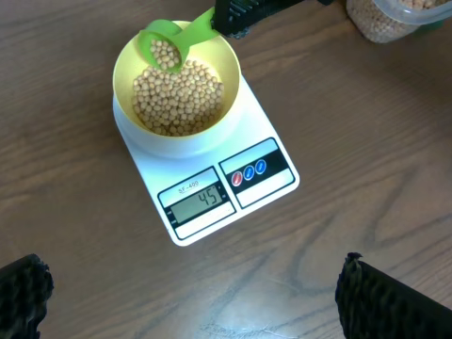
> To center the pale yellow bowl @ x=123, y=66 on the gripper's axis, what sideways and vertical motion is required?
Left: 7.0 centimeters / up: 3.2 centimeters
> What lateral correction lines the TCP up with the white scale @ x=260, y=174?
Right: 6.9 centimeters
> How far should I advance the hand so its fingertips are level with the white scale @ x=260, y=174?
~22.2 centimeters
> If the gripper moves 40 centimeters in the direction it points, is it still short of the pale yellow bowl @ x=123, y=66, or not?
No
